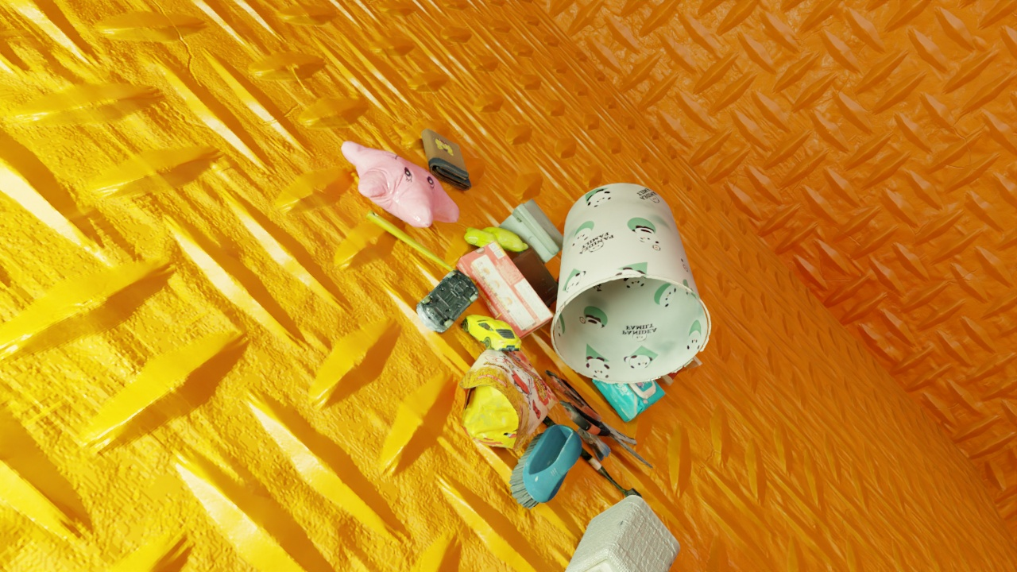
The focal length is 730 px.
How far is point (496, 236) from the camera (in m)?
1.188
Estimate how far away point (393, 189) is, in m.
1.033
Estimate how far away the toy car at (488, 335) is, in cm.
99.4
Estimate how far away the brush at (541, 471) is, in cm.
90.0
